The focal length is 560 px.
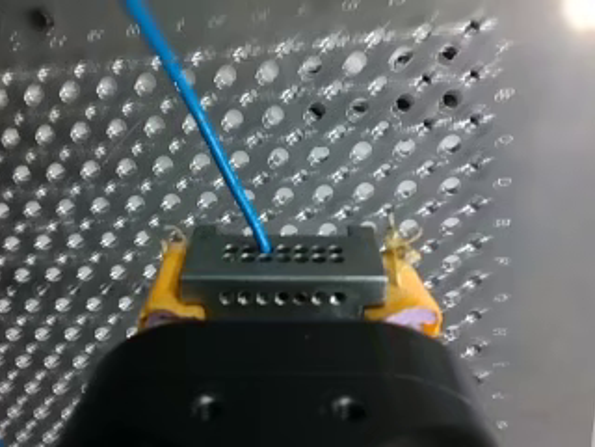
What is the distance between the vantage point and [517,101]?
26.8cm

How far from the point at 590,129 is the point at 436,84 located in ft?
0.24

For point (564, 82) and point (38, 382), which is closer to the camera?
point (564, 82)

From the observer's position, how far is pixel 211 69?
10.48 inches

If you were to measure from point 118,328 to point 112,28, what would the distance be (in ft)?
0.55

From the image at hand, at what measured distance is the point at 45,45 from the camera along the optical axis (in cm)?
27.2

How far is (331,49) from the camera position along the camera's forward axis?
260 mm

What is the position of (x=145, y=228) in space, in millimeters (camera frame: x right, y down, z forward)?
(-82, 3, 300)

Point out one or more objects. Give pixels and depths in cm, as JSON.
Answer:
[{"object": "tabletop", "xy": [28, 187], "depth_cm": 30.0}]

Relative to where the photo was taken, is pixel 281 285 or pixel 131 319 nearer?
pixel 281 285

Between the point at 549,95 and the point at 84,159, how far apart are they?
0.23 m

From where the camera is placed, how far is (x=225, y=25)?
0.26 metres

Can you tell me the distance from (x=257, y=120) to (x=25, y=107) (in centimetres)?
11.9

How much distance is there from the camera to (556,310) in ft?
1.00

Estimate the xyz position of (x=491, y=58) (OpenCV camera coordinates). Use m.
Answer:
(0.089, -0.076, 0.263)

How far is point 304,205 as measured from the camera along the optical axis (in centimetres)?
30.3

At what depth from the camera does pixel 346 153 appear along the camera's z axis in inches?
11.34

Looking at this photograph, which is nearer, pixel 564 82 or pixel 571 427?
pixel 564 82
